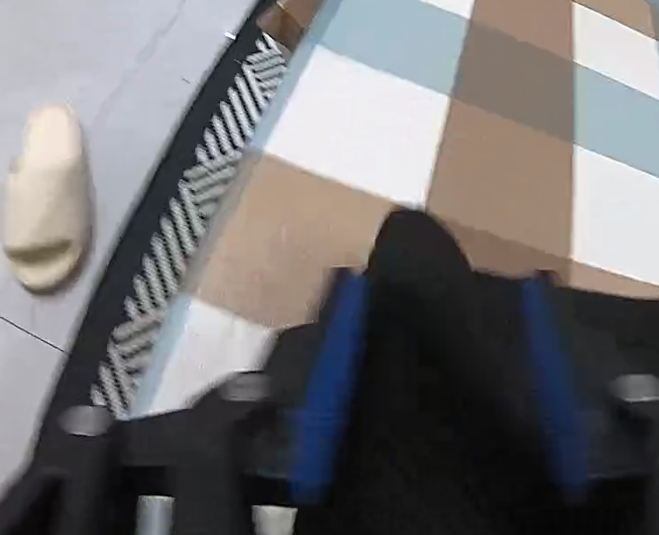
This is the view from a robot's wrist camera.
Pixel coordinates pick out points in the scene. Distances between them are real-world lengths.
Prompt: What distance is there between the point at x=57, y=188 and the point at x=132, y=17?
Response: around 20.3 in

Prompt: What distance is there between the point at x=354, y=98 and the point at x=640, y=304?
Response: around 6.5 in

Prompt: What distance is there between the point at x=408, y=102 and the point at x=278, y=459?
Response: around 8.2 in

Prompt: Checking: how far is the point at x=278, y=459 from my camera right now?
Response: around 3.1 in

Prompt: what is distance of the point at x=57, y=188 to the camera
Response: around 29.2 in

